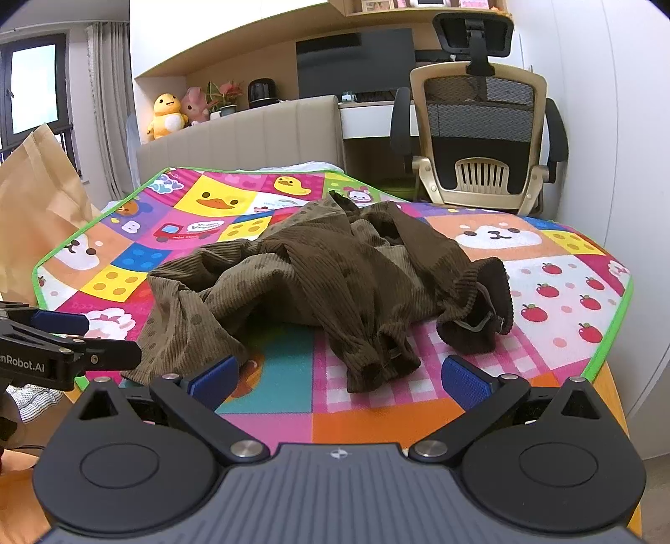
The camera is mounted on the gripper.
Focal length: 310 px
Operator: between the spot at pixel x=482, y=318 and the play mat at pixel x=565, y=293 which is further from camera
Answer in a sentence.
Robot: I think the play mat.
Operator: From where the camera stands, is pixel x=237, y=51 or the office chair at pixel x=482, y=138 closer? Answer in a sentence.
Robot: The office chair at pixel x=482, y=138 is closer.
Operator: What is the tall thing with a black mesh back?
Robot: It is an office chair with a headrest.
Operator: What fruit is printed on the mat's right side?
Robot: Red strawberries are printed there.
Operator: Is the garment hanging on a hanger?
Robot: No, it isn't.
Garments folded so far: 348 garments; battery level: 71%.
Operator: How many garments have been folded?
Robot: So far, 348 garments have been folded.
Operator: closest to cam between pixel x=166, y=180 and pixel x=581, y=243? Tell me briefly.
Robot: Pixel x=581, y=243, by the look of it.
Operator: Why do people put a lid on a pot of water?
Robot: A lid traps heat so the water boils sooner.
Operator: Pixel x=416, y=120 — depth in millimetres? Answer in a sentence.
Robot: It's roughly 971 millimetres from the lens.
